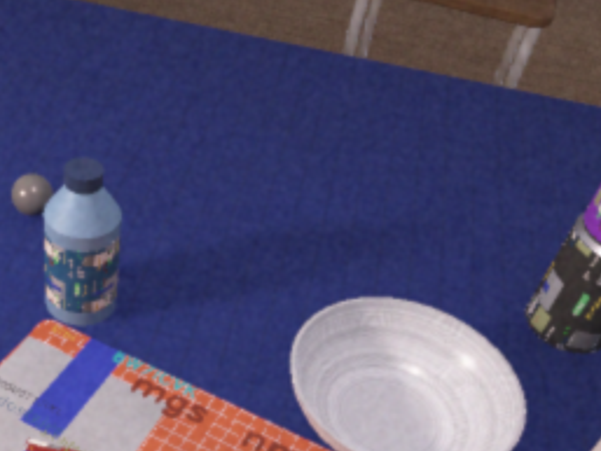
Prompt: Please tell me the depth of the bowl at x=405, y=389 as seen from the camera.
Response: 687 millimeters.

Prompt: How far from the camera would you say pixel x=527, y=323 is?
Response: 793 millimeters.

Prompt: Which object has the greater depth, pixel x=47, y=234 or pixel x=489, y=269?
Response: Pixel x=489, y=269.

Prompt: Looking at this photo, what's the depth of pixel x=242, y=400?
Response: 647 millimeters.

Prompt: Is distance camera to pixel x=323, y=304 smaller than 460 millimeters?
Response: No.

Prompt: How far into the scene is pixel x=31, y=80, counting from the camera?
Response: 964 millimeters.

